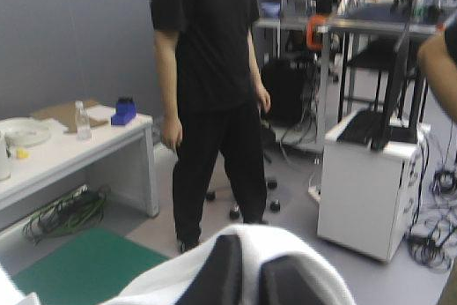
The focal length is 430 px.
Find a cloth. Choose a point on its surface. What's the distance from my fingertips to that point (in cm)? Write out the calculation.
Where the fingertips would meet: at (248, 265), depth ≈ 12.2 cm
Cloth: at (230, 131), depth ≈ 202.0 cm
Ahead = object depth - fingertip depth = 202.0 - 12.2 = 189.8 cm
Right of the fingertips ≈ -6.4 cm
Down from the fingertips ≈ -12.4 cm
Total distance = √(ahead² + right² + down²) = √(189.8² + (-6.4)² + (-12.4)²) = 190.3 cm
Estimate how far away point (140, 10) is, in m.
2.973
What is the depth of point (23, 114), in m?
2.361
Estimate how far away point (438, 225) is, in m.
2.598
